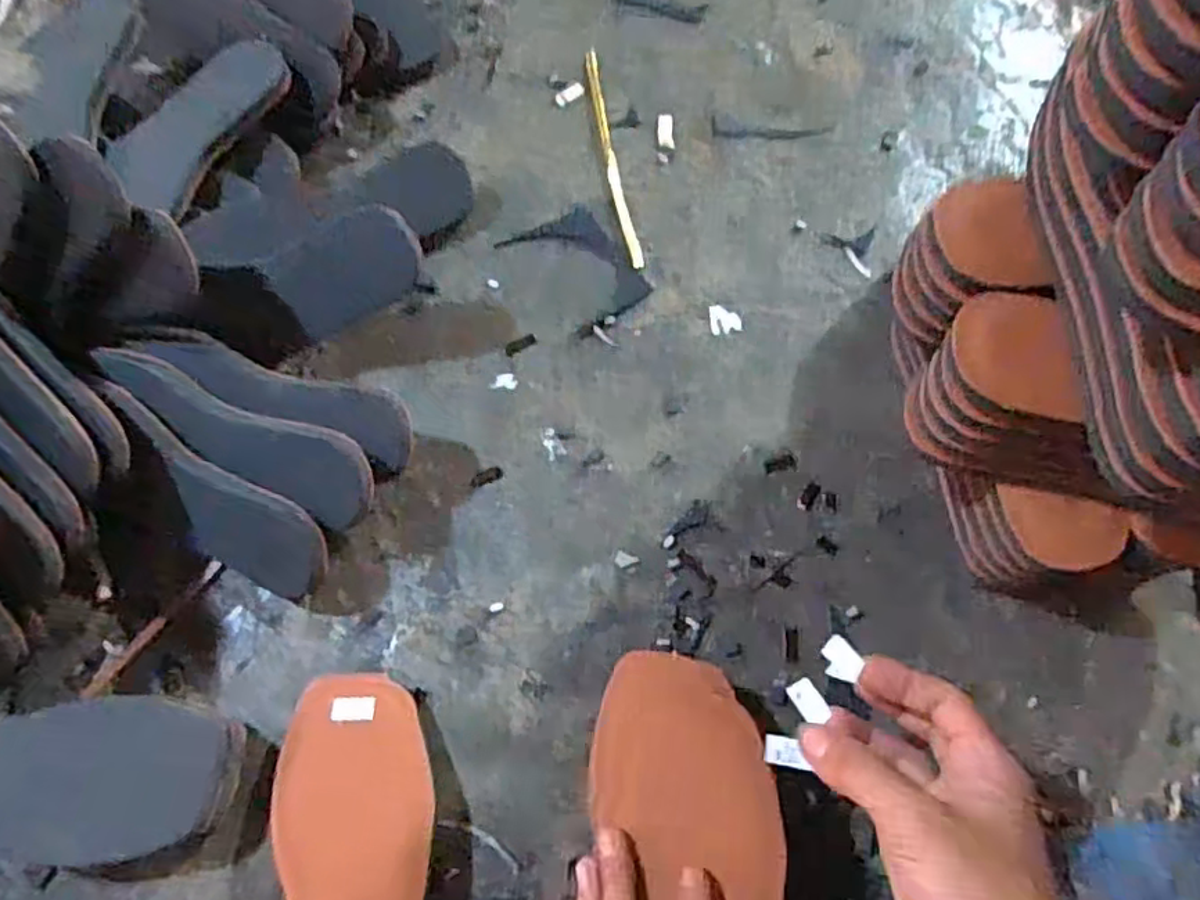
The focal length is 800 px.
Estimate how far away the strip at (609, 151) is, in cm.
64.0
